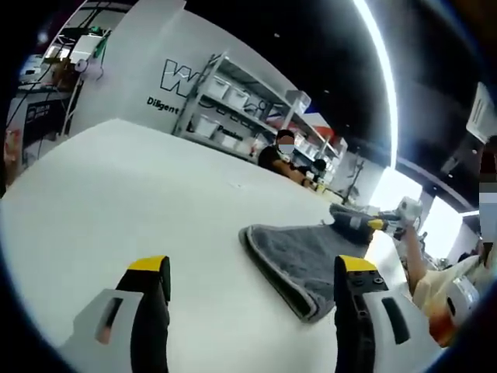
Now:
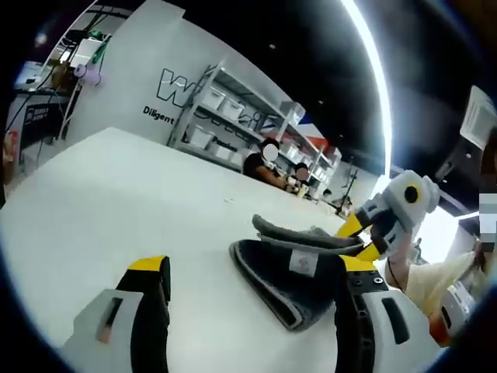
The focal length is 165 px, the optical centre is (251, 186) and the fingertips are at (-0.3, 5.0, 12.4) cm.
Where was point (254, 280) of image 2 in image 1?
[266, 267]
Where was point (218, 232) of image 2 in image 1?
[227, 218]
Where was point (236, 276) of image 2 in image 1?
[246, 262]
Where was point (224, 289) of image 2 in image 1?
[233, 277]
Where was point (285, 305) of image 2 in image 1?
[299, 294]
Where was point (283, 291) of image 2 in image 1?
[297, 278]
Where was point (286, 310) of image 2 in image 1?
[300, 299]
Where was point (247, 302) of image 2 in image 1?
[258, 291]
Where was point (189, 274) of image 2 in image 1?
[197, 262]
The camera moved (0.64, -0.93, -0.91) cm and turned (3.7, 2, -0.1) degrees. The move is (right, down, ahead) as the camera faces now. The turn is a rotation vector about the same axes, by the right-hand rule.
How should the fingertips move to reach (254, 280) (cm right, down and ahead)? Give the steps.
In image 1: (266, 267)
Lens distortion: too large to triangulate
Depth ≈ 17.9 cm
Right of the camera ≈ 0.4 cm
Down from the camera ≈ 11.6 cm
Offset = (right, down, depth) - fingertips = (0.4, 11.6, 17.9) - (-0.3, 5.0, 12.4) = (0.7, 6.6, 5.5) cm
Between the fingers? no
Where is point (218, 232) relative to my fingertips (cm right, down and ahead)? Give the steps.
In image 1: (227, 218)
Lens distortion: small
Without the rotation = (227, 218) rotated by (-3.7, -2, 0.1) degrees = (221, 229)
Parallax in x = 221 - 218 = 3 px, too small to triangulate
Depth ≈ 26.5 cm
Right of the camera ≈ -5.5 cm
Down from the camera ≈ 7.7 cm
Offset = (right, down, depth) - fingertips = (-5.5, 7.7, 26.5) - (-0.3, 5.0, 12.4) = (-5.2, 2.7, 14.1) cm
Between the fingers? no
